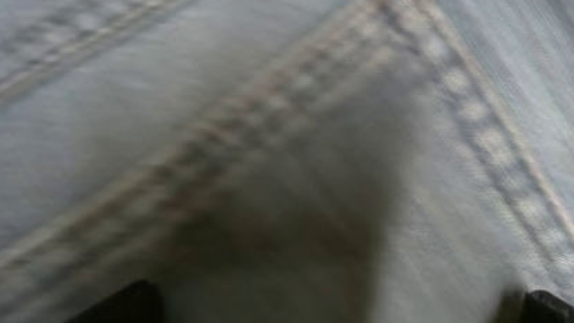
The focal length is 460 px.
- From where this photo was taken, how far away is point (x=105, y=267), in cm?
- From where the picture was taken, point (x=105, y=267) is about 10.2 centimeters away.
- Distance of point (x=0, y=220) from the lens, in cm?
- Point (x=0, y=220) sits 10.4 centimeters from the camera.
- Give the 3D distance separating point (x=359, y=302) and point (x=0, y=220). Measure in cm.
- As the crow flies, point (x=359, y=302) to point (x=0, y=220) is 7.8 centimeters.
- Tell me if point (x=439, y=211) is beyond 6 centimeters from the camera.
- Yes.
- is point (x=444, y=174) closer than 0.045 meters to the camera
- No.
